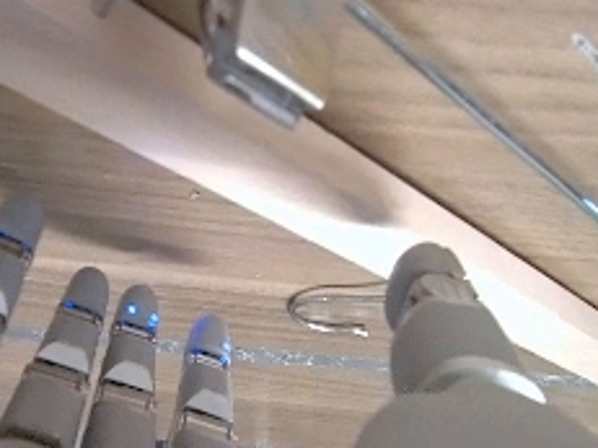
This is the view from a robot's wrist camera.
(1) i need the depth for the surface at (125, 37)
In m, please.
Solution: The depth is 0.121 m.
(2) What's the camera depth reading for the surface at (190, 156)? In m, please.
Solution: It's roughly 0.142 m from the lens.
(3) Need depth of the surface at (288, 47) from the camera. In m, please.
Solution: It's 0.089 m away.
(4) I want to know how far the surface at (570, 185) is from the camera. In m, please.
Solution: That's 0.191 m.
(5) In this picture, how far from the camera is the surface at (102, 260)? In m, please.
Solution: 0.223 m from the camera.
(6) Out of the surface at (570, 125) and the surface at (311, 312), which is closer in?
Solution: The surface at (570, 125) is closer to the camera.
